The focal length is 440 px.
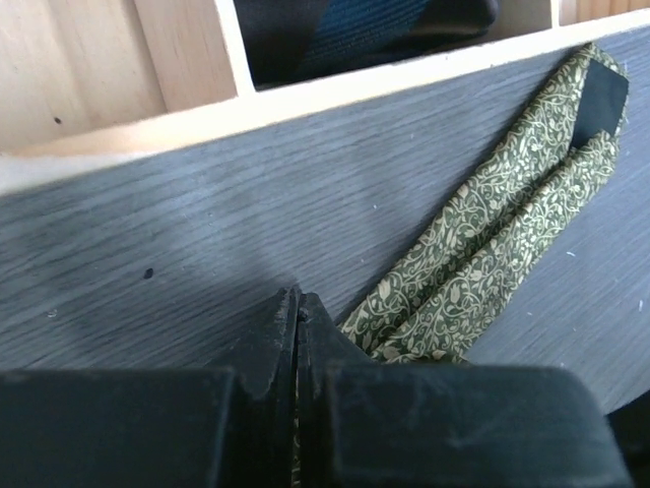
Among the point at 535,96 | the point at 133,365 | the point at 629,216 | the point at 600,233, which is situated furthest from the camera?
the point at 629,216

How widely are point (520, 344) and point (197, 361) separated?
18.5cm

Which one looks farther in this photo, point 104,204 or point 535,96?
point 535,96

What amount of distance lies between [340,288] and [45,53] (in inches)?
4.49

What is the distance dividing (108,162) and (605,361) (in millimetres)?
352

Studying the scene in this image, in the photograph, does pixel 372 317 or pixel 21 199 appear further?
pixel 372 317

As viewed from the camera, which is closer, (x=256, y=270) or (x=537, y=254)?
(x=256, y=270)

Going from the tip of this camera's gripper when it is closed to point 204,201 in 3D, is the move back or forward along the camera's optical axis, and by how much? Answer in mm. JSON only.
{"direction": "back", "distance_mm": 20}

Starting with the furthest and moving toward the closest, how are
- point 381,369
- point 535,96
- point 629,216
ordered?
point 629,216, point 535,96, point 381,369

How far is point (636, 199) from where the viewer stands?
306 millimetres

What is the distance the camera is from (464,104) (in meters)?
0.190

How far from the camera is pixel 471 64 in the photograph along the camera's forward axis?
0.375ft

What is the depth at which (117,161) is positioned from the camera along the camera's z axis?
0.069m

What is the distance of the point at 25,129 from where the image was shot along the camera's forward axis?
0.318 feet

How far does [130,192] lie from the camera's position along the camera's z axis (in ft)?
0.380

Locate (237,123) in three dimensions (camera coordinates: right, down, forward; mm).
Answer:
(-16, -22, 79)

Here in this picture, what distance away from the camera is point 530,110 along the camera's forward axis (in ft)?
0.687

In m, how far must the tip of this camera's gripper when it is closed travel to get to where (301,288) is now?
0.006

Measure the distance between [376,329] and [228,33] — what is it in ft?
0.401

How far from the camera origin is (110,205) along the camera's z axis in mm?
113

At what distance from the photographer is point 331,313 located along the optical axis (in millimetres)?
163

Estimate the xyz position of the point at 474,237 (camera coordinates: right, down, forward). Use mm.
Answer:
(67, -3, 200)

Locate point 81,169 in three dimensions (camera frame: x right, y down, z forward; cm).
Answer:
(-3.8, -1.2, 6.6)

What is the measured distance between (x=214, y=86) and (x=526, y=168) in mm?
176

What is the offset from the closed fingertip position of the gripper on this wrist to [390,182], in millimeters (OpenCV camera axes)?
(35, -42, 22)

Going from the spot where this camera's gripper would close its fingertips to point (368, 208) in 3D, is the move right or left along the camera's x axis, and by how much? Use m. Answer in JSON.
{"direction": "right", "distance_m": 0.026}

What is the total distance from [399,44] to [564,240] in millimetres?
202
